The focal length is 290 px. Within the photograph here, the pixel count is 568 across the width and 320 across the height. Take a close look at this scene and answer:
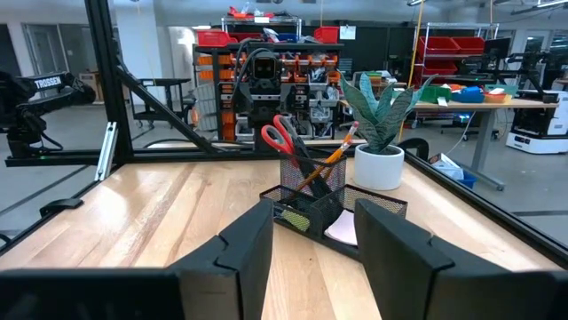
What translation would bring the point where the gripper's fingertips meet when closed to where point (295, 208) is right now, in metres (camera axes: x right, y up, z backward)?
(0.008, -0.059, -0.369)

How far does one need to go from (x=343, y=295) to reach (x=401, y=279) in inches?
10.86

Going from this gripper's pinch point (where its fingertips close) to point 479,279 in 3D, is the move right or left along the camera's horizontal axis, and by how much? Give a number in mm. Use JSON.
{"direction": "right", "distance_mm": 21}

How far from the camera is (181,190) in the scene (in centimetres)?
57.8

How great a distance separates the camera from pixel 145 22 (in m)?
4.544

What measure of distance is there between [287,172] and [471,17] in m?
5.598

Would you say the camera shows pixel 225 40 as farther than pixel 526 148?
No

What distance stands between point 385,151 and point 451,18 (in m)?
5.276

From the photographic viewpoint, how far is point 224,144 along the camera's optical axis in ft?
2.955

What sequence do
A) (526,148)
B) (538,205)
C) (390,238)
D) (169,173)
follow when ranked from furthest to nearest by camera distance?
(526,148) → (538,205) → (169,173) → (390,238)

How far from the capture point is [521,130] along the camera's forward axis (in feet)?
11.729

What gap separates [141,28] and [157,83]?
2.920 feet

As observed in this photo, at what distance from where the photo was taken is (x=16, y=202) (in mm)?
2364

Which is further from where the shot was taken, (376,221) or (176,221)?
(176,221)

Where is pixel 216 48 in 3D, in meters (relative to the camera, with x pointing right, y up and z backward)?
(-0.616, 1.020, -2.587)

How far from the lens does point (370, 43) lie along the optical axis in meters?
4.452

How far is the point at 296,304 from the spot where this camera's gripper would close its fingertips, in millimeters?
237

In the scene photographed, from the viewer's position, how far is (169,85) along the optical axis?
4688 millimetres

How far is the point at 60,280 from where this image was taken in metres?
0.035

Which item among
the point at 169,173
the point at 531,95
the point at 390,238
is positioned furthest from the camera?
the point at 531,95

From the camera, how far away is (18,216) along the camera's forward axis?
2.160 meters

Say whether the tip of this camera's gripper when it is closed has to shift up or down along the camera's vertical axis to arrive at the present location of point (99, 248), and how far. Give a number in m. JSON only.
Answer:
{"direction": "down", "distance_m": 0.103}

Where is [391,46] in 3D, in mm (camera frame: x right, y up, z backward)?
(1672, 1795, -4473)

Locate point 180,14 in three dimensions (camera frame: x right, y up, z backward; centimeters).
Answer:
(-167.0, 234.2, -455.2)

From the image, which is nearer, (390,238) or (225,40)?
(390,238)

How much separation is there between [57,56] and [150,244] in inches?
229.65

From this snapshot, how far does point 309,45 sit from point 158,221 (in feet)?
6.539
